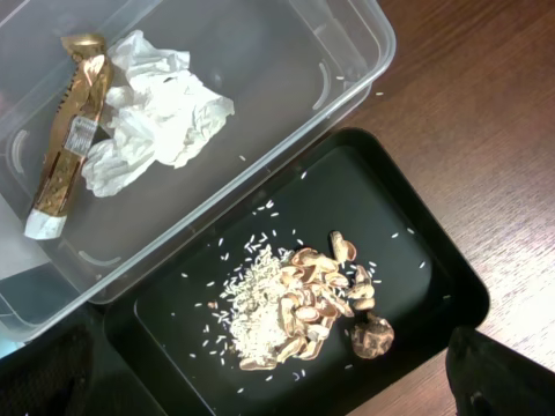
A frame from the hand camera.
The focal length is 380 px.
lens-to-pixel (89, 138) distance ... 29.6 cm
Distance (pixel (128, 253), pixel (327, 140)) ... 20.3 cm
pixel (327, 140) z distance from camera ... 31.5 cm
